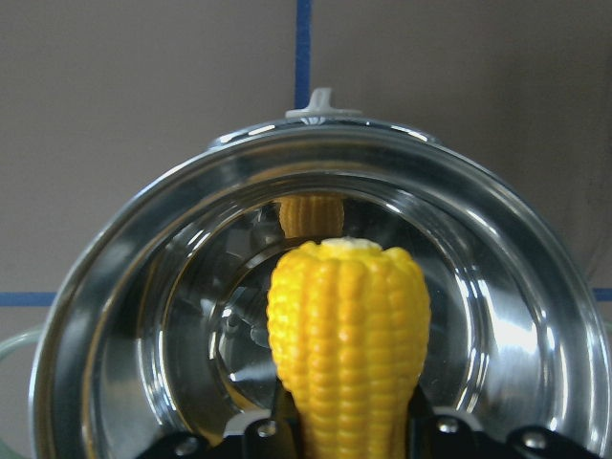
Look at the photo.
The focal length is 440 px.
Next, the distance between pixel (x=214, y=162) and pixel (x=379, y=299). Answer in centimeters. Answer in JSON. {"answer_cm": 9.7}
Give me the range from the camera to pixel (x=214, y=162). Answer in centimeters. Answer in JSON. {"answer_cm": 18.0}
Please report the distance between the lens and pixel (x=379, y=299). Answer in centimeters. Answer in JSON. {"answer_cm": 11.6}
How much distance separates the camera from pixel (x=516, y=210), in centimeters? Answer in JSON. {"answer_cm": 18.7}
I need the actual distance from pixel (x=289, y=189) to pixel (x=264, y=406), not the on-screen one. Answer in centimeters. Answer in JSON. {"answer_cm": 14.7}
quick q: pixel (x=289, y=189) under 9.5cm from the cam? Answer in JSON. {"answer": false}
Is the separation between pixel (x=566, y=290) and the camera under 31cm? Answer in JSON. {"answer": true}
